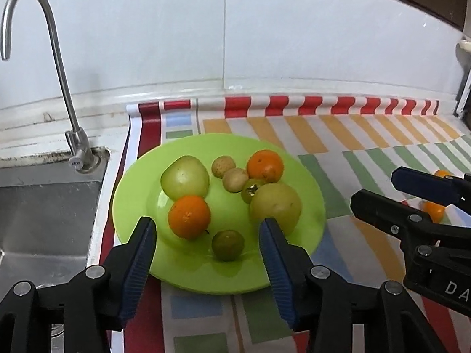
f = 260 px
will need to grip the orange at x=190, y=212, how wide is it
approximately 39 millimeters
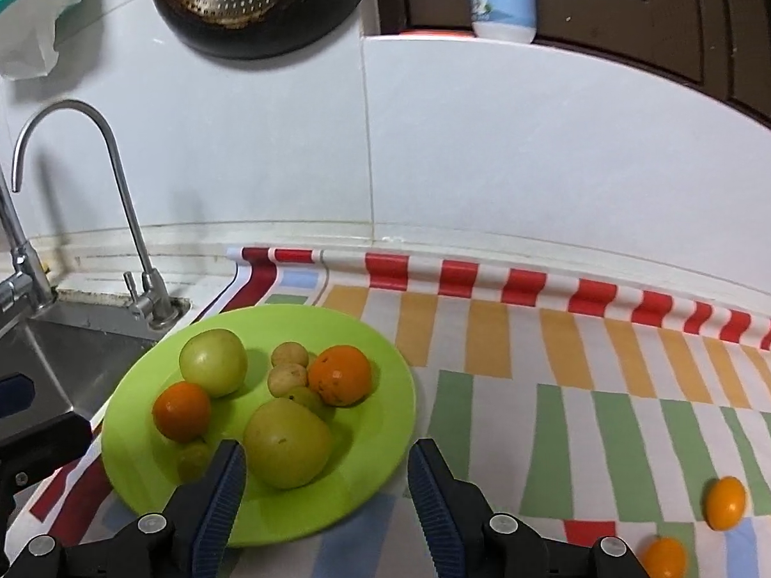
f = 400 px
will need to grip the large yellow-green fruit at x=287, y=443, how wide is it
approximately 46 millimeters
